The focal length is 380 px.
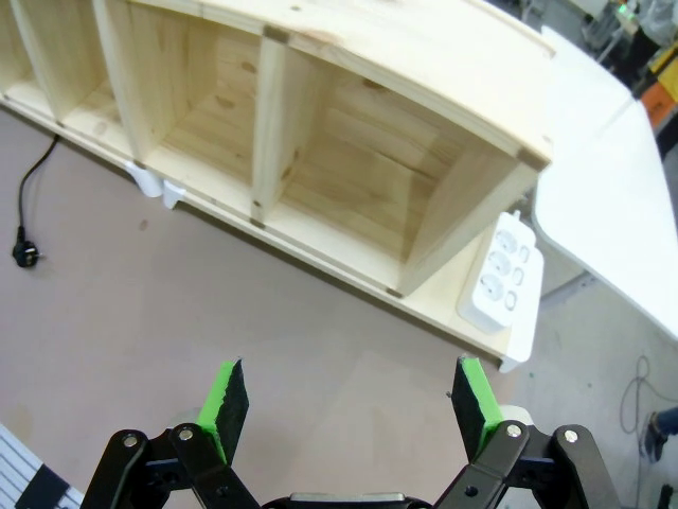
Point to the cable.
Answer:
[21, 202]

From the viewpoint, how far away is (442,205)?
1.428ft

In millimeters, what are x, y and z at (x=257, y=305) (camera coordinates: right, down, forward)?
(-105, 55, 487)

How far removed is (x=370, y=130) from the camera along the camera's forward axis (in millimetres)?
503

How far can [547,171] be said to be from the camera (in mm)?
761

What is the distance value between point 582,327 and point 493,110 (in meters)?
1.922

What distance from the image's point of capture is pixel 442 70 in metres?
0.235

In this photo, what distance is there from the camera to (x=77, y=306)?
1.388 ft

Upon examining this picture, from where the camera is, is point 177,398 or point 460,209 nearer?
point 460,209

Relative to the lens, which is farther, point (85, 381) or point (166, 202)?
point (166, 202)

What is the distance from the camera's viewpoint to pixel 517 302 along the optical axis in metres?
0.472

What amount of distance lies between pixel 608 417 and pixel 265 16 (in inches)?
85.16

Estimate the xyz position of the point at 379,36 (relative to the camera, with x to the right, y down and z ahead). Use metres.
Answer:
(0.028, -0.159, 0.236)

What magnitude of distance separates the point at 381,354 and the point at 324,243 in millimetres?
166

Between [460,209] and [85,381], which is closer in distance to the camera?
[460,209]

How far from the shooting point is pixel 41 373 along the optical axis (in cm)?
37.5

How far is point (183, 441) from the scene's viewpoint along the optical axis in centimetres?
9.1

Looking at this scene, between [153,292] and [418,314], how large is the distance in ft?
1.136
